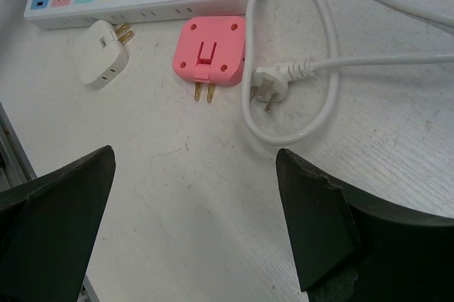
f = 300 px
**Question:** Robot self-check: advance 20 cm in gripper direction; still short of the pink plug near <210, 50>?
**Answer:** no

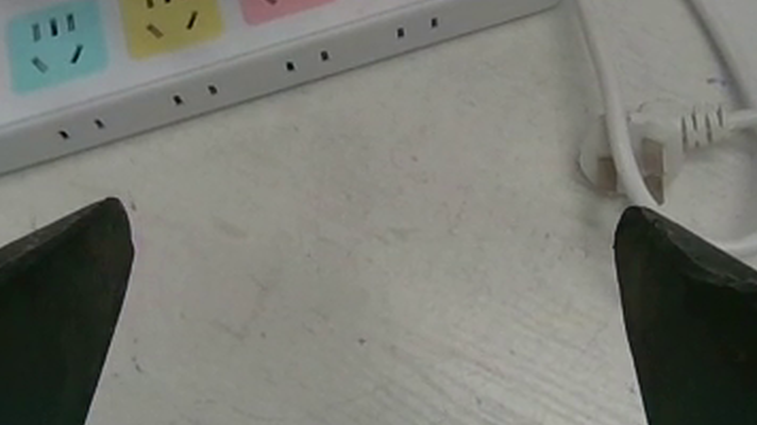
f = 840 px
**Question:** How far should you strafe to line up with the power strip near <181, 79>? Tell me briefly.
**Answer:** From here, 7.2 cm left.

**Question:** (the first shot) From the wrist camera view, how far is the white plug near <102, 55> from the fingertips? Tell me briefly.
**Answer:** About 21.5 cm straight-line.

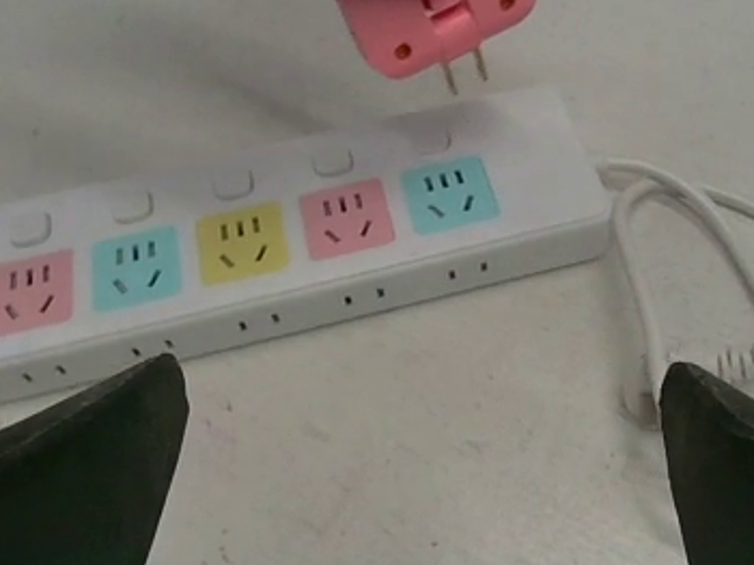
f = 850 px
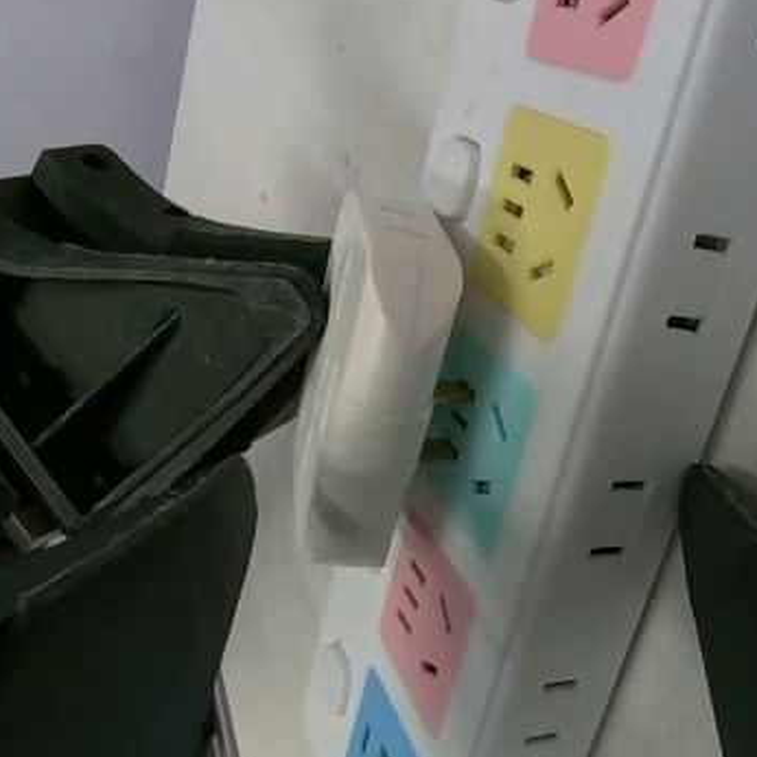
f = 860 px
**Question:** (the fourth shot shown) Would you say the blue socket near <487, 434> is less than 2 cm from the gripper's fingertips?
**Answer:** yes

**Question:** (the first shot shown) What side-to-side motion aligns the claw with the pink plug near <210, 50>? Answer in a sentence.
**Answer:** It's 0.8 cm right.

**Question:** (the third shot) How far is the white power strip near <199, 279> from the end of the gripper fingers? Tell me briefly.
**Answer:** About 19.9 cm from the white power strip near <199, 279>.

